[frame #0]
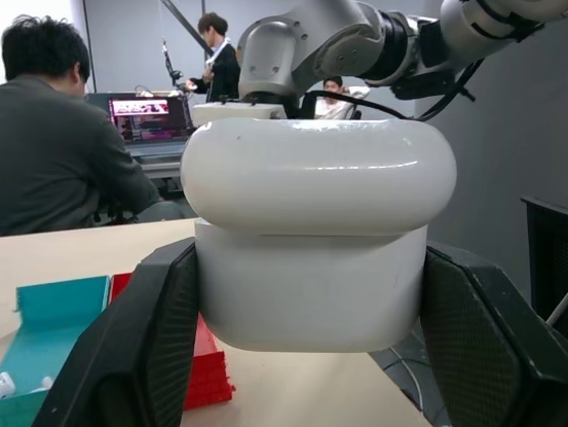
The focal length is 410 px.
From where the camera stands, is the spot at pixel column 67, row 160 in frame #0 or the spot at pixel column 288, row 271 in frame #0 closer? The spot at pixel column 288, row 271 in frame #0
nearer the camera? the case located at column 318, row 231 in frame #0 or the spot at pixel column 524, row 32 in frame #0 The case located at column 318, row 231 in frame #0
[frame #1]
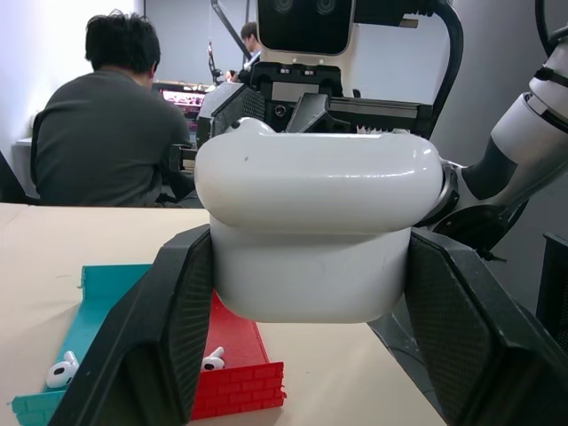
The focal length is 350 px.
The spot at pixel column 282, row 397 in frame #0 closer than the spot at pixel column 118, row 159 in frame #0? Yes
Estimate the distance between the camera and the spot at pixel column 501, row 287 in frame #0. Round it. 7 centimeters
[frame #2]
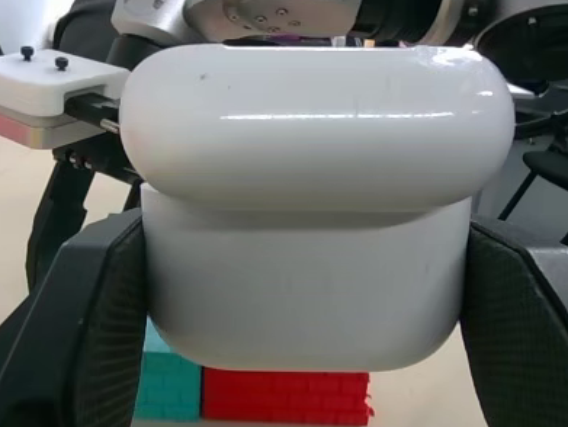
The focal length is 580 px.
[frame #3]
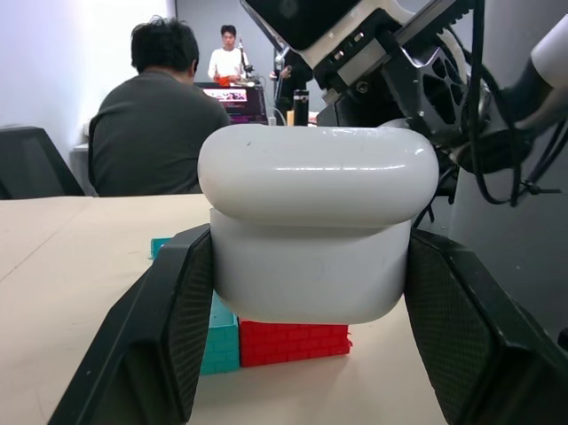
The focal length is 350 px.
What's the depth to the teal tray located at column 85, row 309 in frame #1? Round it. 36 centimeters
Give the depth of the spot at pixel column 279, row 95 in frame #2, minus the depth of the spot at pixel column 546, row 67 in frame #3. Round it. -17 centimeters
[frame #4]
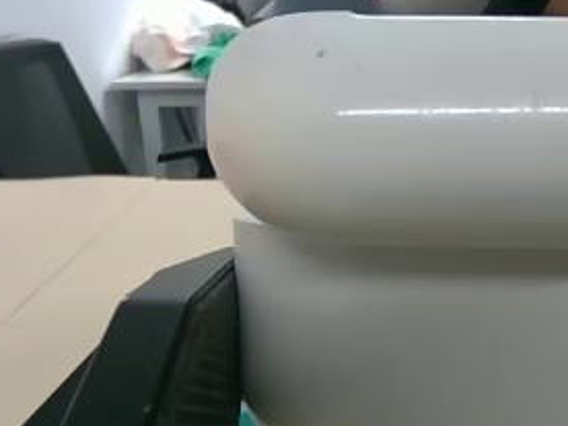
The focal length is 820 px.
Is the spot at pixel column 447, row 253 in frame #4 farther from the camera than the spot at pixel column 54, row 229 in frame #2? No
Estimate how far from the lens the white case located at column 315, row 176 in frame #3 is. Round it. 7 centimeters
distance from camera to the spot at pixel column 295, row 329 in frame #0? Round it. 9 centimeters
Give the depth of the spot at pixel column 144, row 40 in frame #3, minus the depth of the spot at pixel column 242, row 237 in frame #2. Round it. 87 centimeters
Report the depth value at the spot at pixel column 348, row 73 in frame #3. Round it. 16 centimeters
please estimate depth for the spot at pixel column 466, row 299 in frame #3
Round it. 6 centimeters
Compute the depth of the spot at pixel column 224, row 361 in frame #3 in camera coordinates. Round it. 26 centimeters
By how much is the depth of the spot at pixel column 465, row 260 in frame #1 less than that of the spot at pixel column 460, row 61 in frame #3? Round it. 9 centimeters
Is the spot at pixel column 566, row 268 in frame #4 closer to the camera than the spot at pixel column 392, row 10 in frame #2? Yes
